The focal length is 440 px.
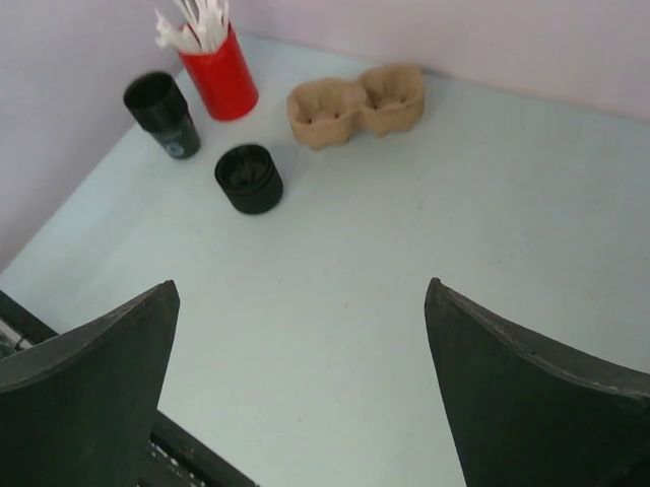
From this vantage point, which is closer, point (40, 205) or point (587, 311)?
point (587, 311)

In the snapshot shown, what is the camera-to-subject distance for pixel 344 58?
0.859m

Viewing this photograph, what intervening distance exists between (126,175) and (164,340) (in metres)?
0.764

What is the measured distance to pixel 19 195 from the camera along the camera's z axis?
2.560 ft

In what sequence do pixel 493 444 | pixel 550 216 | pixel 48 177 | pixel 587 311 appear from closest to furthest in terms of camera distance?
pixel 493 444 → pixel 587 311 → pixel 550 216 → pixel 48 177

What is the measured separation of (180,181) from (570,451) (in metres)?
0.778

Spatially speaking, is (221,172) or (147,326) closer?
(147,326)

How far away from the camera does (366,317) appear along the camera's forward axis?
59.5cm

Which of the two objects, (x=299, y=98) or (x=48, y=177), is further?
(x=48, y=177)

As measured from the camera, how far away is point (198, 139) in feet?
2.557

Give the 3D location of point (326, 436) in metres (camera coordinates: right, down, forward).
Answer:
(0.001, 0.235, 0.530)

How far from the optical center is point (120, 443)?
0.101 meters

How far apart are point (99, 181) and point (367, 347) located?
597 mm

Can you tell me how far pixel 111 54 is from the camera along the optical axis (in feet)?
2.733

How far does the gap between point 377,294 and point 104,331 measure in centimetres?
52.8

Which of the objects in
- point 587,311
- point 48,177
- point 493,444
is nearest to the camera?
point 493,444

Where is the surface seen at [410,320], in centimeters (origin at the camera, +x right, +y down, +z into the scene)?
(11.2, 10.1, 58.4)

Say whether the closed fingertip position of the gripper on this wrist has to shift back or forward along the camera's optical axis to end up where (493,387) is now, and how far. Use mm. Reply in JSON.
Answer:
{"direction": "back", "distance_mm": 50}

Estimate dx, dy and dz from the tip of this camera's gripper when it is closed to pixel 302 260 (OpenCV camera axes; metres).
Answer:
(-0.026, 0.008, 0.505)

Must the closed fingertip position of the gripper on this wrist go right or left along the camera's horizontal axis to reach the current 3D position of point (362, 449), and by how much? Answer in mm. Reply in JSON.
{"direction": "right", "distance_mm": 52}

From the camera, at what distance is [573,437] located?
7.1 cm

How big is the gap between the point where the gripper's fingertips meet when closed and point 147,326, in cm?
5.1

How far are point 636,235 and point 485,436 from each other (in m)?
0.614

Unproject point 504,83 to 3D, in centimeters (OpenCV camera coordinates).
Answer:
(29.7, -26.6, 73.8)

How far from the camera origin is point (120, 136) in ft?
3.022

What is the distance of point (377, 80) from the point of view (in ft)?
2.345

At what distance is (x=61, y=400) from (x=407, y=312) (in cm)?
54.0
